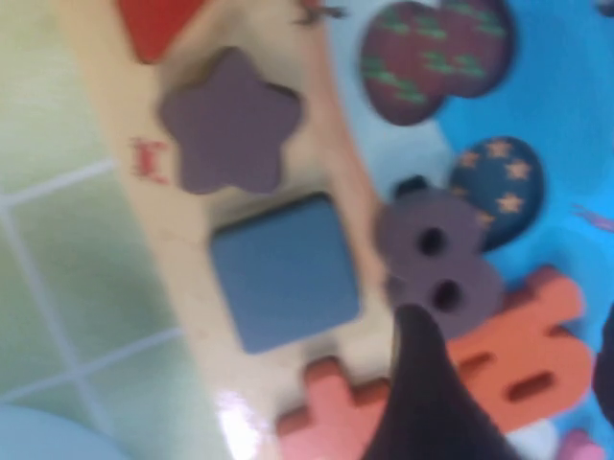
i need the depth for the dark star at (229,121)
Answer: approximately 13.4 cm
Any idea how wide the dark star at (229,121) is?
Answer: approximately 3.1 cm
